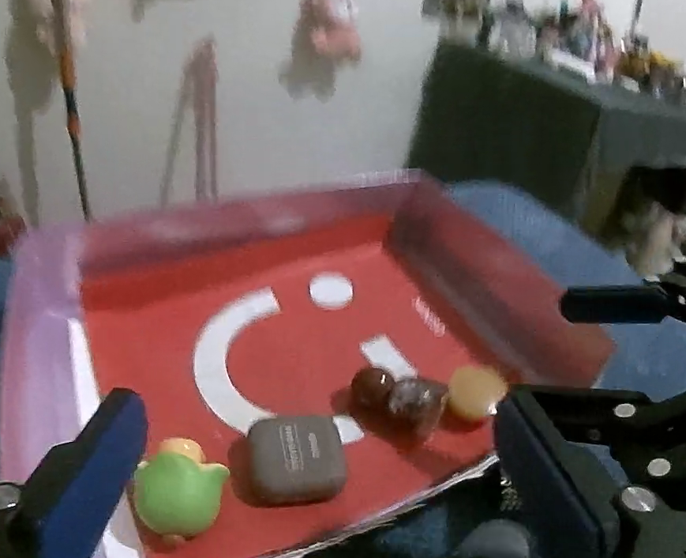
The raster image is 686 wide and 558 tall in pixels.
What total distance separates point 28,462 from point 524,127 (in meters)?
1.377

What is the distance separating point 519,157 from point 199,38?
3.144 feet

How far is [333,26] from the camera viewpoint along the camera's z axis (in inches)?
48.45

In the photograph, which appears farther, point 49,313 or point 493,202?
point 493,202

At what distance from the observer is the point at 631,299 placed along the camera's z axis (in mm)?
201

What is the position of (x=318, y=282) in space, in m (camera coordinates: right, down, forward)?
(-0.019, 0.003, 0.375)

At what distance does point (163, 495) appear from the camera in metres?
0.190

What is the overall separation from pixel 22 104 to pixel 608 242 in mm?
2438

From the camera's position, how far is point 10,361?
0.196 m

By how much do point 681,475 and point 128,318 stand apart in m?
0.325

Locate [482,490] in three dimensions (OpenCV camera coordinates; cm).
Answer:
(7.9, 11.8, 24.8)

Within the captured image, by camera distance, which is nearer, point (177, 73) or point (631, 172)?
point (177, 73)

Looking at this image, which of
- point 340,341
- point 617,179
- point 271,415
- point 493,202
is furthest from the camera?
point 617,179

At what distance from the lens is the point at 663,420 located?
0.125m

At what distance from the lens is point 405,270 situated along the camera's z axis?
1.304 ft

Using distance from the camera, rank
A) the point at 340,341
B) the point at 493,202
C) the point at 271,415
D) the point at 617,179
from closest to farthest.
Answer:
the point at 271,415 < the point at 340,341 < the point at 493,202 < the point at 617,179

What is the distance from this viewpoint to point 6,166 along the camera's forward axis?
1.086 metres

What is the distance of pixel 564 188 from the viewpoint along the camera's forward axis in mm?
1190

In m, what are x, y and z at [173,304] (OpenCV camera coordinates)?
(-0.121, 0.019, 0.335)

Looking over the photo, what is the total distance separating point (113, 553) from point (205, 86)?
127.6 centimetres

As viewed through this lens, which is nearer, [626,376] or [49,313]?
[49,313]

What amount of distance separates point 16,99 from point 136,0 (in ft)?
1.348

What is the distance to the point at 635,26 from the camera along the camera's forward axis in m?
1.913
